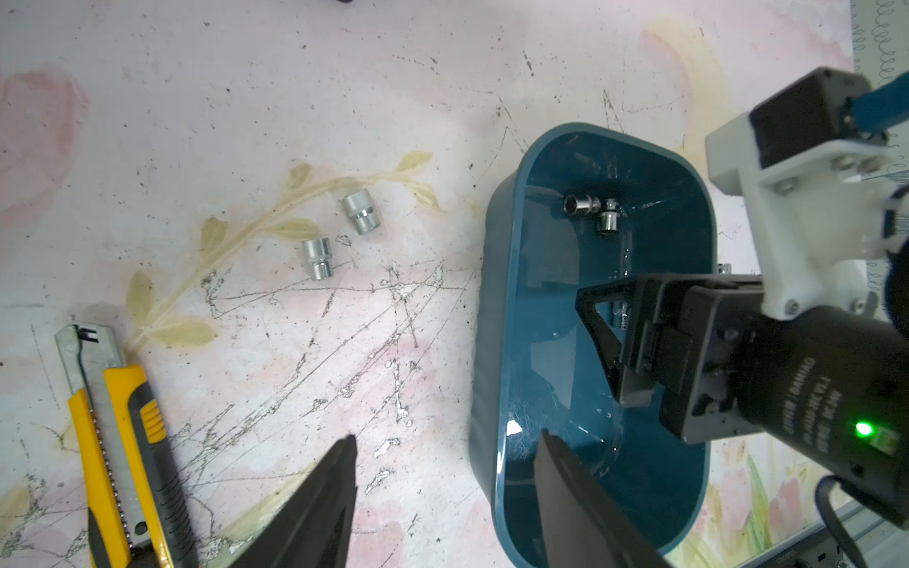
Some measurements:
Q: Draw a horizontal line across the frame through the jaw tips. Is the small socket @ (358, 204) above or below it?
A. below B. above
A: B.
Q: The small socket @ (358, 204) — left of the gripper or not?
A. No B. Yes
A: B.
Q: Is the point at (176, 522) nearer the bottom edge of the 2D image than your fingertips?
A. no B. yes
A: B.
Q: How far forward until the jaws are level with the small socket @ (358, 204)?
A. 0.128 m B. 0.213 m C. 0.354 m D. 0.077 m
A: A.
